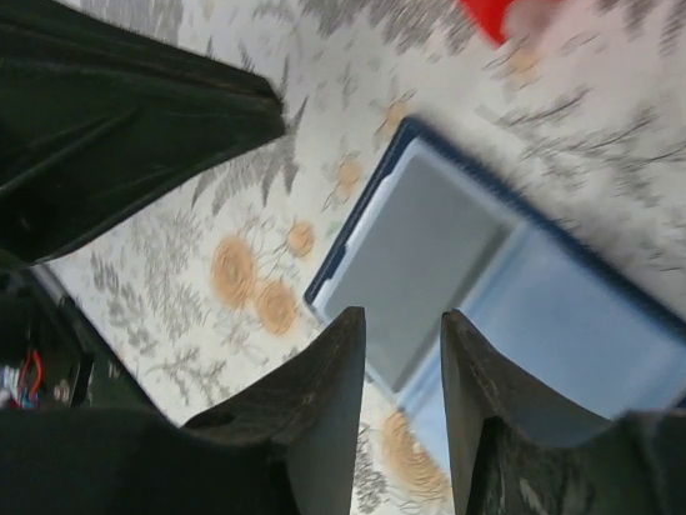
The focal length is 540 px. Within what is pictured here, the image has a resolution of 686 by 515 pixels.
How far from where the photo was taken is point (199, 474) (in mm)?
43

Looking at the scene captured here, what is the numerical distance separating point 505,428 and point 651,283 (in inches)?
5.15

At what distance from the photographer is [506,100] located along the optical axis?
20.2 cm

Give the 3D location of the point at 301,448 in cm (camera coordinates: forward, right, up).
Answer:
(6.4, -0.5, -2.2)

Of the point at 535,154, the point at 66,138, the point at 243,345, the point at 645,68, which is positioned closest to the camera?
the point at 66,138

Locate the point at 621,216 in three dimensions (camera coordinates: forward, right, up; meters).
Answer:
(0.174, 0.095, 0.014)

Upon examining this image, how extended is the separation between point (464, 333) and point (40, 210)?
0.381 feet

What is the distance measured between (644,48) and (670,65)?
0.43 inches

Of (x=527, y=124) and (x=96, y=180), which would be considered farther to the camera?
(x=527, y=124)

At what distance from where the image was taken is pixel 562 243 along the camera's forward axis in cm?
18.1

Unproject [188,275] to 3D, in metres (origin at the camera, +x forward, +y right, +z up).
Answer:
(0.343, -0.093, -0.011)

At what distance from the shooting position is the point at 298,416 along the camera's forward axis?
0.077 m

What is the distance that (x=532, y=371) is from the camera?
0.183 m

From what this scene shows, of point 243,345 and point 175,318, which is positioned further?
point 175,318

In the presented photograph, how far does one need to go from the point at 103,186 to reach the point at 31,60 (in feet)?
0.126

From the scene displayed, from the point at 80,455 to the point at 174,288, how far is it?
33.1cm

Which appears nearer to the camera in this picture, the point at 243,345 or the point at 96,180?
the point at 96,180

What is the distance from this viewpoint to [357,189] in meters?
0.253

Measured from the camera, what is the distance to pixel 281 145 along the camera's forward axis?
28.7 cm

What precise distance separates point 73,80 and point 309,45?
169 millimetres

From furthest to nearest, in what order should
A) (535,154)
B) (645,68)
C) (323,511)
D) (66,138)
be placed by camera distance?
(535,154)
(645,68)
(66,138)
(323,511)

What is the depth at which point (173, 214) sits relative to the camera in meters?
0.355

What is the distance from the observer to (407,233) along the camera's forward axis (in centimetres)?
22.0
